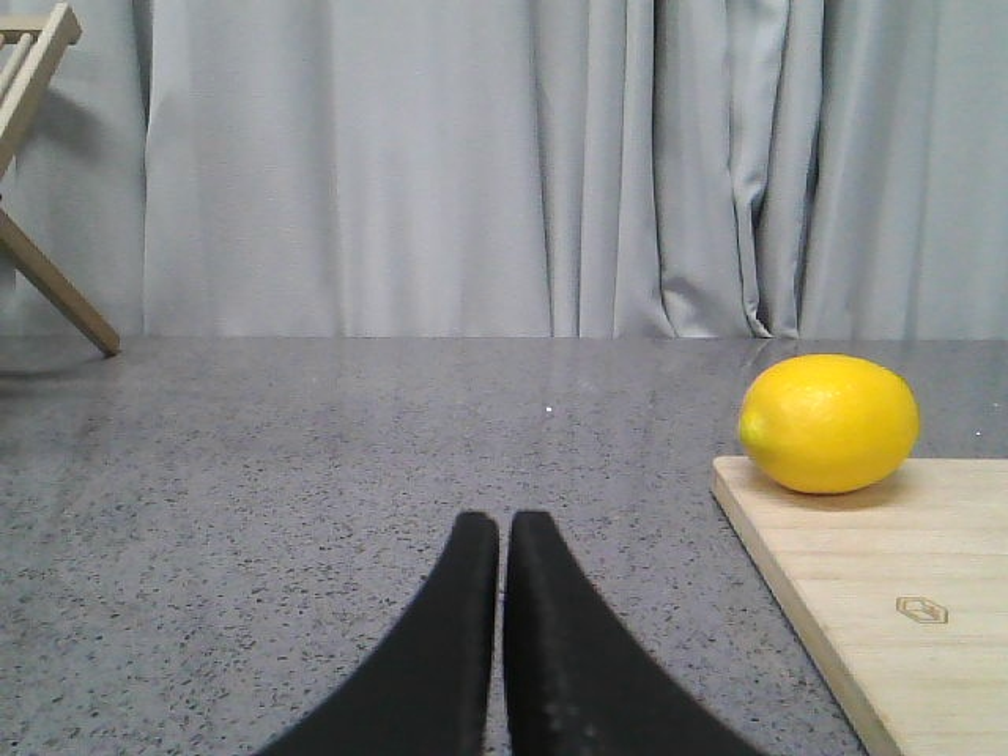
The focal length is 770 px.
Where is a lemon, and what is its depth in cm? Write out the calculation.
Position in the image: (827, 421)
Edges: (739, 423), (919, 423)
Span in the image = 919 - 739 = 180 px
Actual span: about 7.8 cm
Depth = focal length * actual span / span in the image = 770 * 7.8 / 180 = 33.4 cm
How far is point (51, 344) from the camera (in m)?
0.696
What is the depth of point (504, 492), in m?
0.414
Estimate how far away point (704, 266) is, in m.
0.715
